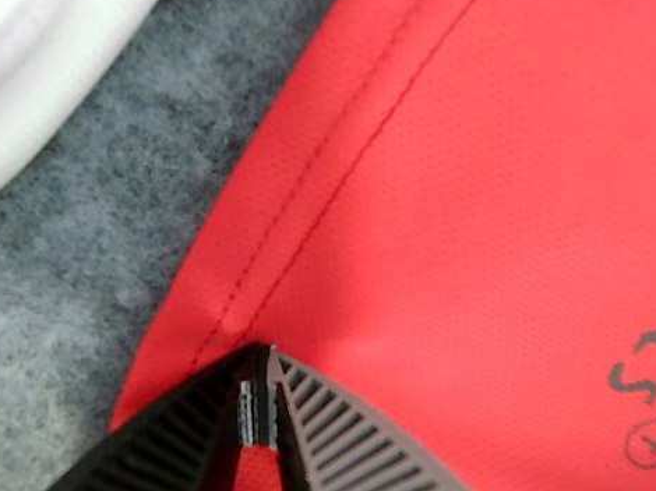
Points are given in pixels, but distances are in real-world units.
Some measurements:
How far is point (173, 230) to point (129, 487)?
Approx. 7.1 centimeters

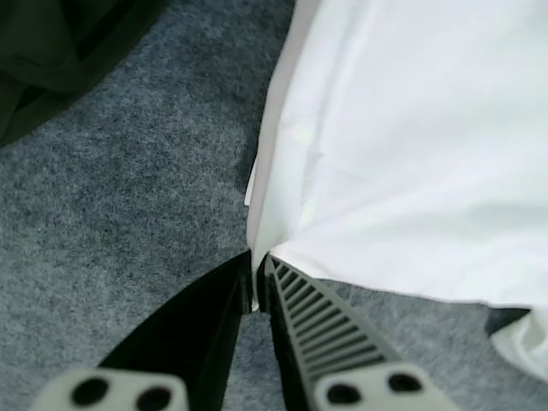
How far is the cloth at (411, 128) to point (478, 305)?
Approx. 12.4 centimeters

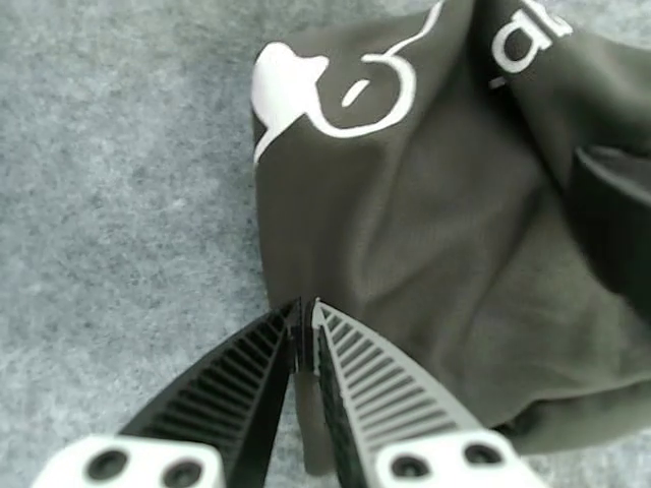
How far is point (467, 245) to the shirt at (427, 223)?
Approx. 1.4 centimeters

